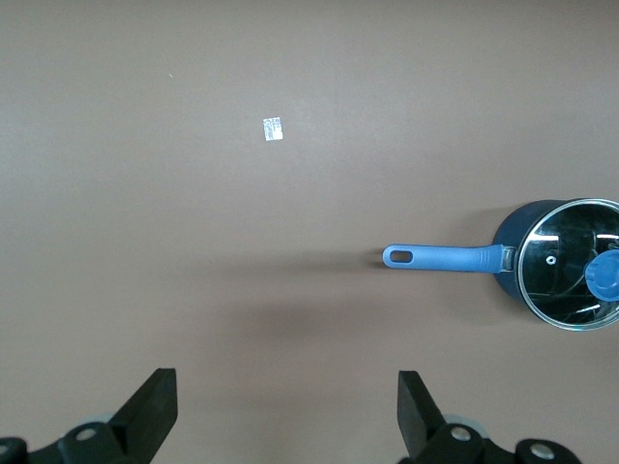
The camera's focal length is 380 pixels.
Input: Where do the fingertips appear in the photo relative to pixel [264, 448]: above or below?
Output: above
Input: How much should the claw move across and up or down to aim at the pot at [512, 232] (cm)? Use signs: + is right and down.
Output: (28.0, -3.7)
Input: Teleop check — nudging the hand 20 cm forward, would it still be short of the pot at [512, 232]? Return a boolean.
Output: true
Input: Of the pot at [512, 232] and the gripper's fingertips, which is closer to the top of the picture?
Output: the pot at [512, 232]
